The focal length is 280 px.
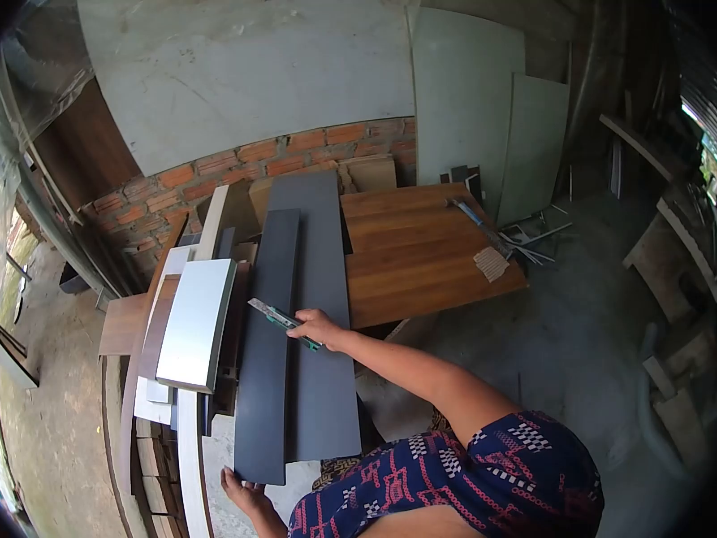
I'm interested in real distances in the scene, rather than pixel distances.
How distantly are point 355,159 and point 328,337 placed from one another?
2.966 ft

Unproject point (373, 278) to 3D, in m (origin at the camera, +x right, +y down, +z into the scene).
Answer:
(0.037, 0.025, 0.690)

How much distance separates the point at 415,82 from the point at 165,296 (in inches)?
42.53

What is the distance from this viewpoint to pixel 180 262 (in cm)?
60.8

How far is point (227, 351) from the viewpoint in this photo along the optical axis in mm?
510

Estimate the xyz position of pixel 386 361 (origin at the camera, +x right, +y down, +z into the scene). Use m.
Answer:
(0.046, 0.148, 0.423)

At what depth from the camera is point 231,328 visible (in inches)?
20.74

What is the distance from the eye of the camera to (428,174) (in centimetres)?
114.2

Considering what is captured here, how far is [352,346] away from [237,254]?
0.435 m

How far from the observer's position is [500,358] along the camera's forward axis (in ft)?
3.758

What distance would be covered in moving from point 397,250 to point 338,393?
0.404 meters

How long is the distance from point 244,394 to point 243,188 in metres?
0.826

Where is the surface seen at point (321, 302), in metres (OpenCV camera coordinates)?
(-0.086, 0.079, 0.639)

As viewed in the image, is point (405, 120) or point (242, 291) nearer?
point (242, 291)

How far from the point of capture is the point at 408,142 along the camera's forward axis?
1.225 m

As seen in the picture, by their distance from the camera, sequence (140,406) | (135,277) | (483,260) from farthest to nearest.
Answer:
(135,277) > (483,260) > (140,406)

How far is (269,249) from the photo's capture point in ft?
2.292

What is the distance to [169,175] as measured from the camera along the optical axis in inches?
35.15

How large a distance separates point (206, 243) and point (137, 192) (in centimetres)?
65.2

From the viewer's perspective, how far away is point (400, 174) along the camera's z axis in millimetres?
1323

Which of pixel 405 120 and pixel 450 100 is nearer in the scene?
pixel 450 100

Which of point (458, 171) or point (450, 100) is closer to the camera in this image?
point (450, 100)

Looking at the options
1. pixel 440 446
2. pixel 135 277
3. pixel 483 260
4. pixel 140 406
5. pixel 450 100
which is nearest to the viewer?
pixel 440 446
